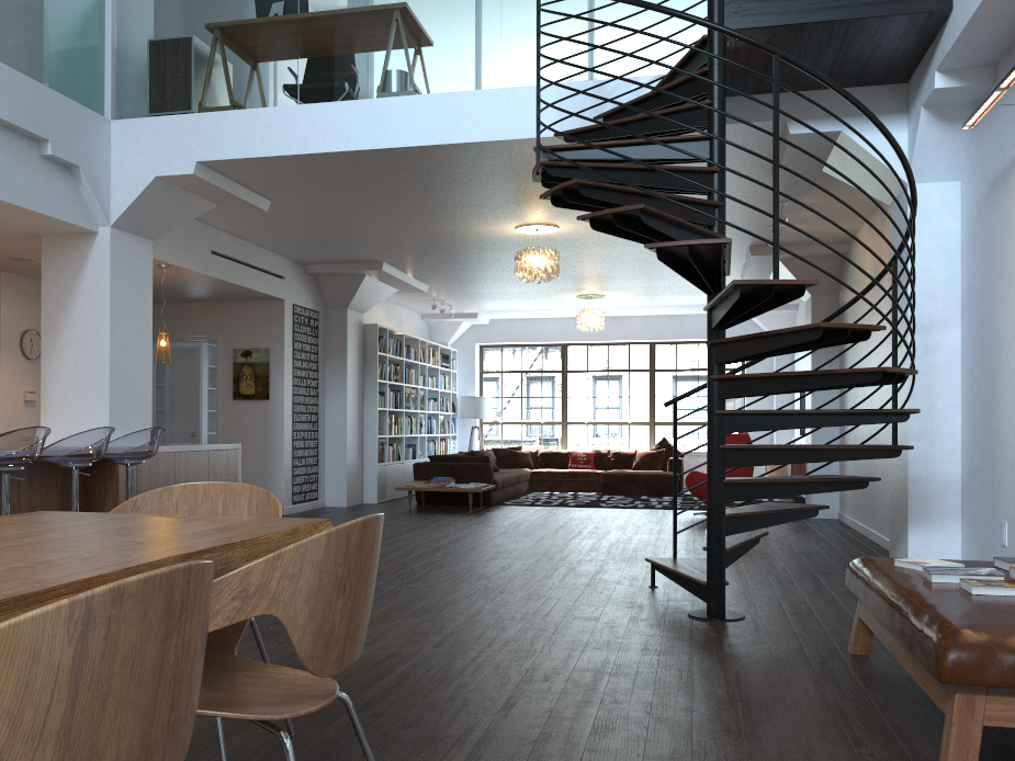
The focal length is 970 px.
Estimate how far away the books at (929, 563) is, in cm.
394.3
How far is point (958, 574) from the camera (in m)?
3.60
